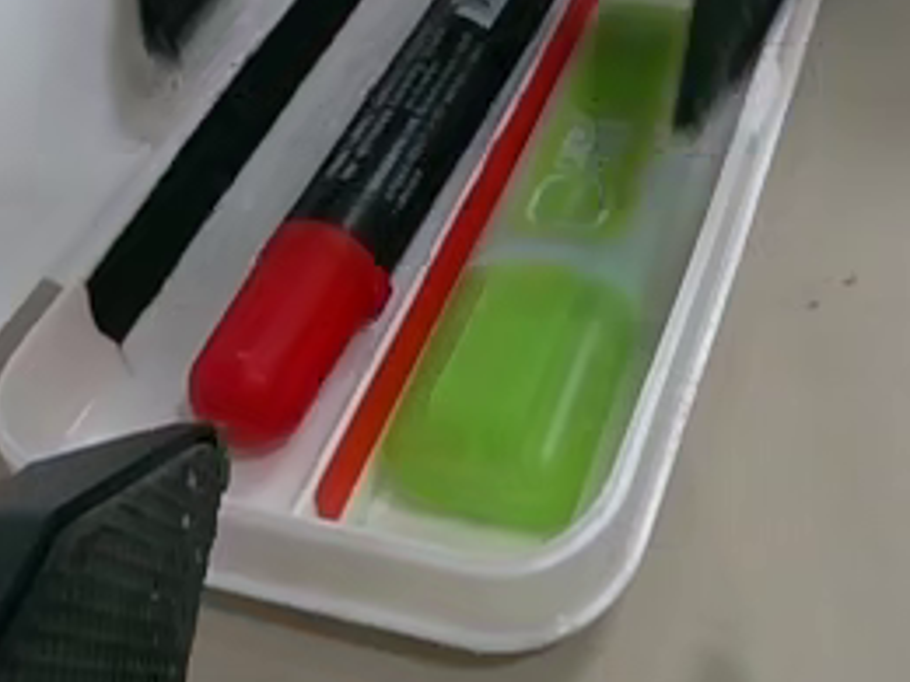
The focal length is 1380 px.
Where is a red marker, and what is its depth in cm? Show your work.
Location: (313, 292)
Edge pixels: (334, 147), (429, 212)
Size in pixels = √((429 − 334)² + (212 − 147)²) = 115 px
True size ≈ 1.8 cm
Distance from the camera = focal length × true size ÷ size in pixels = 1380 × 1.8 ÷ 115 = 21.6 cm
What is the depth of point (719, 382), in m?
0.195
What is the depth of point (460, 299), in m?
0.203
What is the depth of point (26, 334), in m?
0.211
